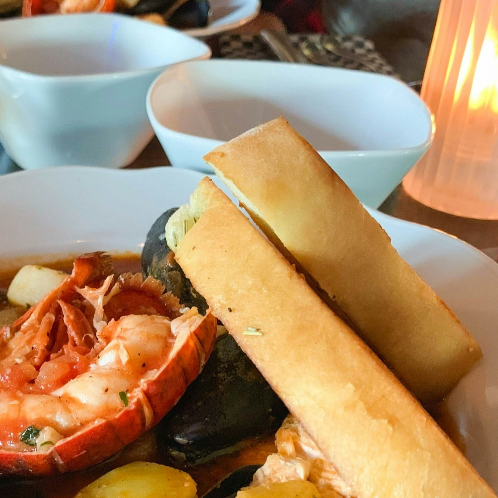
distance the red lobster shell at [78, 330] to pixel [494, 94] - 9.2 inches.
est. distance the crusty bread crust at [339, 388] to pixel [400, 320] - 2.0 inches.
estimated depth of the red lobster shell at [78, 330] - 12.8 inches.
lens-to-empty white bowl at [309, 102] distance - 16.8 inches.
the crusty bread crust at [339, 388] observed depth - 9.8 inches.
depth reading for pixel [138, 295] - 13.2 inches.
